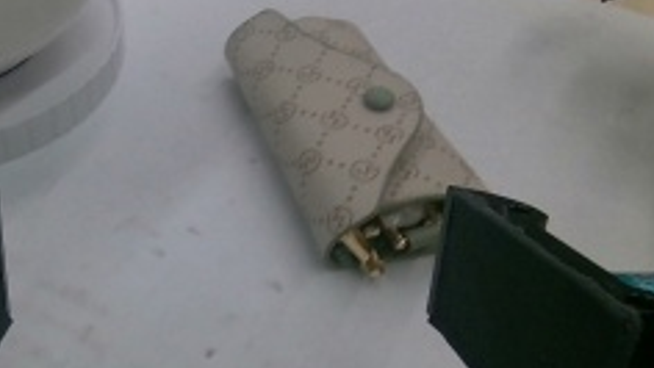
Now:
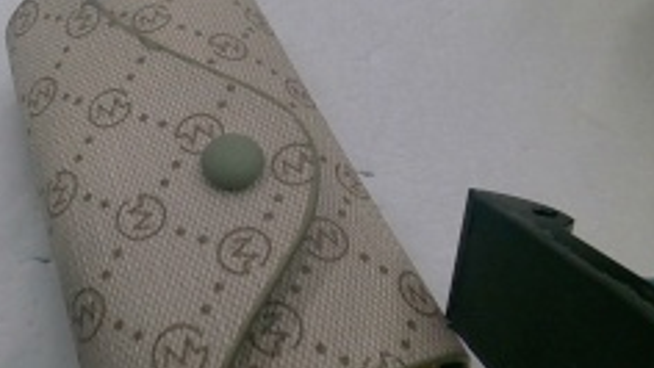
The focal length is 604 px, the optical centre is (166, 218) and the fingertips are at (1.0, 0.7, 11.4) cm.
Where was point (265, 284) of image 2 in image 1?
[401, 147]
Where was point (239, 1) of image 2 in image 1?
[360, 36]
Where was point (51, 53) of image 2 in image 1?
[267, 48]
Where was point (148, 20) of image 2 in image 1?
[320, 36]
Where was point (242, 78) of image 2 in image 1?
[377, 65]
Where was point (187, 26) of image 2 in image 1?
[340, 41]
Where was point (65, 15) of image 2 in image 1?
[273, 30]
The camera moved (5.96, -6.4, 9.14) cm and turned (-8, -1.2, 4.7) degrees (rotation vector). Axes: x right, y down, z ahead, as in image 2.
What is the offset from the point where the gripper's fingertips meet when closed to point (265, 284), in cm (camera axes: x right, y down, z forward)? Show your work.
Same point in image 1: (401, 147)
Lens distortion: small
Corrected for the turn = (401, 147) rotated by (8, 1.2, -4.7) degrees = (412, 38)
Disparity in y = 38 - 284 = -246 px
Pixels from centre = 38 - 218 = -180 px
Depth = (focal length * move down - pixels from centre * move ahead) / disparity = (604 * (-6.4) - (-180) * 9.14) / (-246) = (-3865.6 - (-1645.2)) / (-246) = -2220.4 / (-246) = 9.0 cm
Right of the camera = (x - centre x) * depth / focal length = (265 - 166) * 9.0 / 604 = 1.5 cm
Down from the camera = (y - centre y) * depth / focal length = (284 - 218) * 9.0 / 604 = 1.0 cm
From the fingertips = (right, down, depth) - fingertips = (1.5, 1.0, 9.0) - (1.0, 0.7, 11.4) = (0.5, 0.3, -2.4) cm
Between the fingers? yes
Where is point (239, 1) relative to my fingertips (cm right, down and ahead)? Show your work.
Same point in image 1: (360, 36)
Lens distortion: small
Corrected for the turn = (360, 36) rotated by (8, 1.2, -4.7) degrees = (365, -80)
Disparity in x = 365 - 239 = 126 px
Pixels from centre = 365 - 166 = 199 px
Depth = (focal length * move right - pixels from centre * move ahead) / disparity = (604 * 5.96 - 199 * 9.14) / 126 = (3599.84 - 1818.86) / 126 = 1780.98 / 126 = 14.1 cm
Right of the camera = (x - centre x) * depth / focal length = (239 - 166) * 14.1 / 604 = 1.7 cm
Down from the camera = (y - centre y) * depth / focal length = (1 - 218) * 14.1 / 604 = -5.1 cm
From the fingertips = (right, down, depth) - fingertips = (1.7, -5.1, 14.1) - (1.0, 0.7, 11.4) = (0.7, -5.8, 2.7) cm
Between the fingers? no
